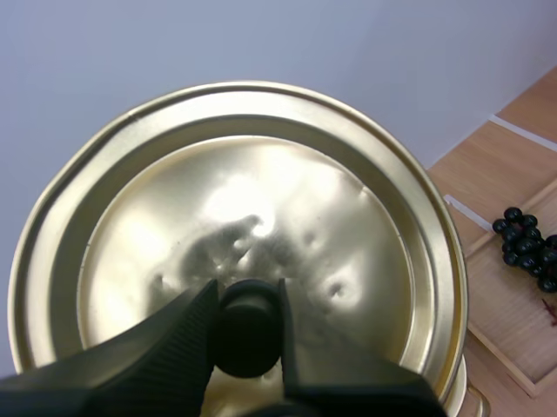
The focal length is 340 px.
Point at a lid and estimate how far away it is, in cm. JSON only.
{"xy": [231, 182], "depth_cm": 15.0}
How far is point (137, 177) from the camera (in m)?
0.150
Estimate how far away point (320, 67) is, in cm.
36.1
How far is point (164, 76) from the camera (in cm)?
26.6
